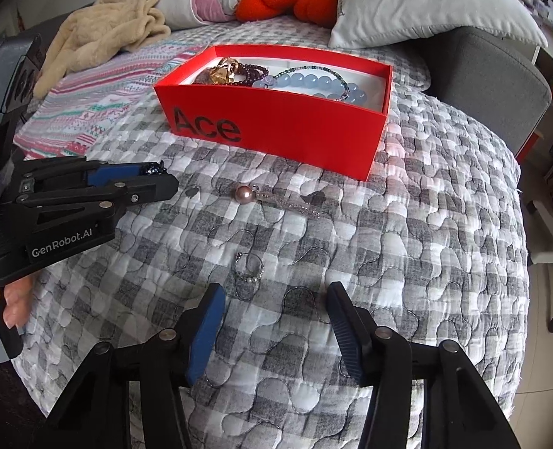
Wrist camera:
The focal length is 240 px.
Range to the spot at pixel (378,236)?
13.7 cm
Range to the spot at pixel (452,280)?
11.8 cm
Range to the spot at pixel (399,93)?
22.8 cm
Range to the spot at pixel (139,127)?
21.6 cm
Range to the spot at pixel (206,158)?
18.1 cm
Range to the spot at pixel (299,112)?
13.3 cm
